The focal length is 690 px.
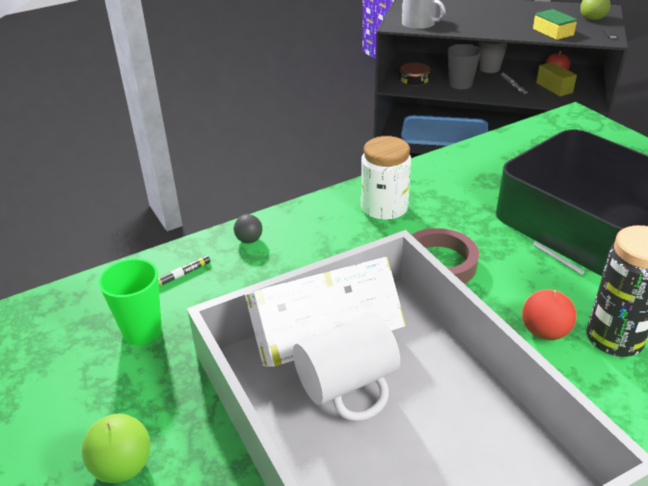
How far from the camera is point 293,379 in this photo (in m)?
0.793

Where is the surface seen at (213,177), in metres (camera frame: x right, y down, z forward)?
(-0.462, -0.272, 2.851)

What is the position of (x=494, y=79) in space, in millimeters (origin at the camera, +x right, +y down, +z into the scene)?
(473, -455, 1930)

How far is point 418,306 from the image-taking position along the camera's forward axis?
0.886 meters

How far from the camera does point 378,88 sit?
189.9 centimetres

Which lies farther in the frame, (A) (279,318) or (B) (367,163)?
(B) (367,163)

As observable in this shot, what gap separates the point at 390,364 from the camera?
0.727 metres

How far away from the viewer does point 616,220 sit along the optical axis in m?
1.021

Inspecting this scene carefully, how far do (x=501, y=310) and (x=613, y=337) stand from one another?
13.7 cm

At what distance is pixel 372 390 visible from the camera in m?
0.779

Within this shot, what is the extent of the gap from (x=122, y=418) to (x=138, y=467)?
0.050 m

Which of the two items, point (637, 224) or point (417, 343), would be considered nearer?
point (417, 343)

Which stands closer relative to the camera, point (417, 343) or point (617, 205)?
point (417, 343)

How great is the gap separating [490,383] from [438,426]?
0.089 m

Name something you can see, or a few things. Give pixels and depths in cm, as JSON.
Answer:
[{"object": "cup", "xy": [137, 307], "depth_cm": 79.8}, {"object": "mug", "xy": [348, 363], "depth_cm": 70.6}, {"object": "jar", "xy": [632, 290], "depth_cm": 75.0}, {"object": "box", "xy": [320, 307], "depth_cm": 78.4}]

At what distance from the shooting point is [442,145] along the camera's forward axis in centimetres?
199.0

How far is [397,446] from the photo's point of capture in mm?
719

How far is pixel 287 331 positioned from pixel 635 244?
0.384 metres
